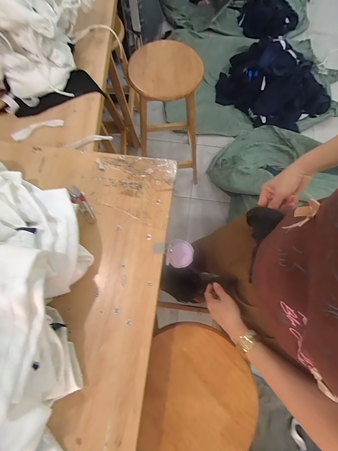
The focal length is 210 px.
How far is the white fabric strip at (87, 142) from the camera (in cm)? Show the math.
Edges: (68, 147), (111, 136)
Actual size ≈ 11.9 cm
Size in pixels = √((111 - 68)² + (147 - 136)²) = 44 px
Distance = focal length · actual size / size in pixels = 210 · 11.9 / 44 = 56.8 cm
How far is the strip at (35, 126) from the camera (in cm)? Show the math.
Edges: (12, 138), (62, 120)
Actual size ≈ 14.5 cm
Size in pixels = √((62 - 12)² + (138 - 120)²) = 53 px
Distance = focal length · actual size / size in pixels = 210 · 14.5 / 53 = 57.5 cm
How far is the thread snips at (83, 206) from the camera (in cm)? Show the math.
Edges: (72, 186), (91, 223)
Actual size ≈ 9.0 cm
Size in pixels = √((91 - 72)² + (223 - 186)²) = 42 px
Distance = focal length · actual size / size in pixels = 210 · 9.0 / 42 = 45.0 cm
